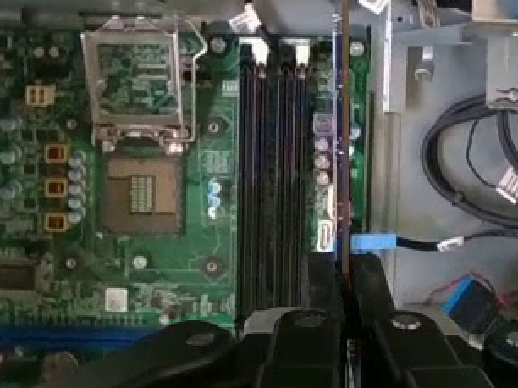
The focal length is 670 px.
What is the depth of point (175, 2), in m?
0.29
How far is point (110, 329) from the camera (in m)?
0.36
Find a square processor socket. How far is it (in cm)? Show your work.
Position in the image: (143, 190)
Edge pixels: (104, 194), (181, 194)
Apparent size = 181 − 104 = 77 px
Real size ≈ 4.1 cm
Depth = focal length × real size / apparent size = 670 × 4.1 / 77 = 35.7 cm
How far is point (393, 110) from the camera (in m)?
0.36
